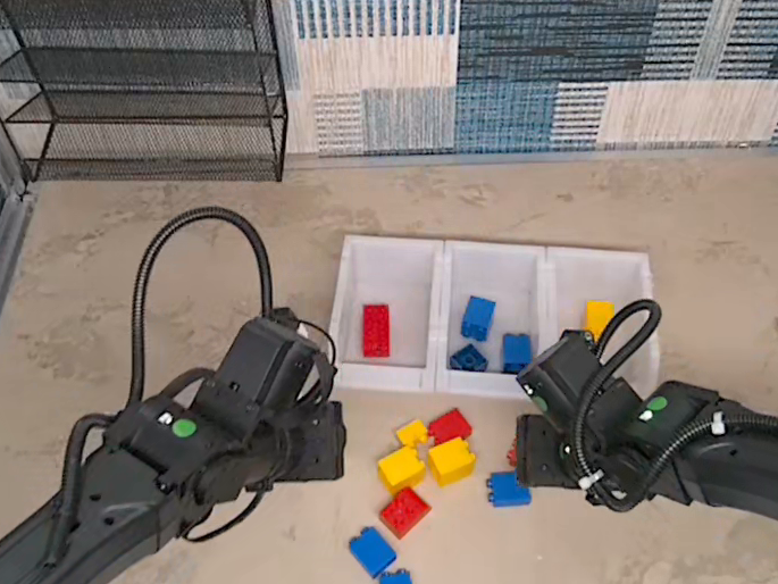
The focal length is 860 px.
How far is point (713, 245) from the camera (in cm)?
113.3
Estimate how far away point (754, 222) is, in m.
1.146
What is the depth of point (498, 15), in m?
1.089
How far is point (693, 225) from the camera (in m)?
1.149
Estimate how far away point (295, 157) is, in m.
1.246
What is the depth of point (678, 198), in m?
1.191
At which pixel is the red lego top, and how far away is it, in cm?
(452, 426), 95.7 cm
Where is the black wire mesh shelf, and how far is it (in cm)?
(97, 52), 111.3 cm
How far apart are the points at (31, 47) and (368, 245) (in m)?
0.504
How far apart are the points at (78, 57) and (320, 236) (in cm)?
39.2
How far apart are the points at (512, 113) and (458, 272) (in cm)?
29.2
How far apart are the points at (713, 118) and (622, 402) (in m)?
0.678
